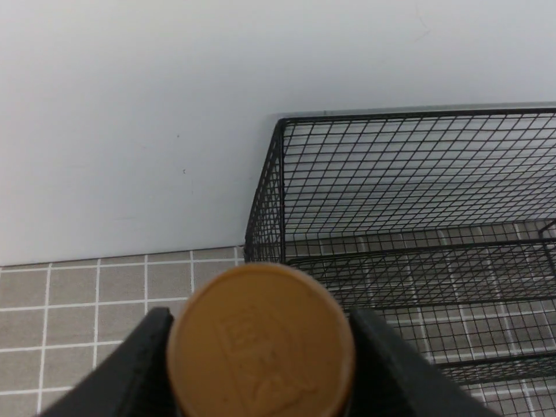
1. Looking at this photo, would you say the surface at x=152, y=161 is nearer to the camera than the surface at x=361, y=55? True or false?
false
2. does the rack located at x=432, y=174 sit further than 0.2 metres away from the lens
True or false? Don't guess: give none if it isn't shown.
true
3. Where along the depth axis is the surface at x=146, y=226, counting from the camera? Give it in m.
0.491 metres
